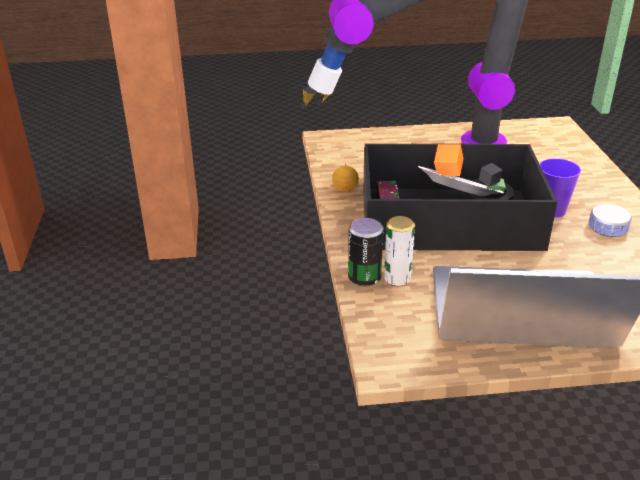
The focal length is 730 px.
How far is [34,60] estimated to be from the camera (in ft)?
15.37

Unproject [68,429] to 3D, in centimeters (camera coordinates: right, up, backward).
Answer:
(-73.5, -55.4, -214.8)

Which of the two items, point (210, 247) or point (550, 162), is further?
point (210, 247)

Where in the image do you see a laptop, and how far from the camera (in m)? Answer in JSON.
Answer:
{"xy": [535, 306], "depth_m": 1.206}

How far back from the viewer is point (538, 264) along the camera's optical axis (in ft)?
4.91

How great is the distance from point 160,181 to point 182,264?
351mm

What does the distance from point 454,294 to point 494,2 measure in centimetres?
406.8

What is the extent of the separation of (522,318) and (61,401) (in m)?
1.55

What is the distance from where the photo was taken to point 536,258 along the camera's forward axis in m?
1.52

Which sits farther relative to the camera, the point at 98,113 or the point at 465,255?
the point at 98,113

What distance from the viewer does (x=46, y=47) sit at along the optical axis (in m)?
4.65

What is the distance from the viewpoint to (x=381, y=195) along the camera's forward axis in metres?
1.65

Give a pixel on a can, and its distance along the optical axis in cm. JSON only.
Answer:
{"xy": [365, 251], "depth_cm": 139.1}

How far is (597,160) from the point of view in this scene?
73.70 inches

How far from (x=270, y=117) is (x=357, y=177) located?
231.6 cm

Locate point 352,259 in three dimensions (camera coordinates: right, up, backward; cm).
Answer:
(6.3, -3.8, -141.6)

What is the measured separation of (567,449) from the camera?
2.07m

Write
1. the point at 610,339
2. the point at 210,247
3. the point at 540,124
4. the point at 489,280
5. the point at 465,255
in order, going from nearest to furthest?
1. the point at 489,280
2. the point at 610,339
3. the point at 465,255
4. the point at 540,124
5. the point at 210,247

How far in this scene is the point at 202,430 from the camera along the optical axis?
2140mm
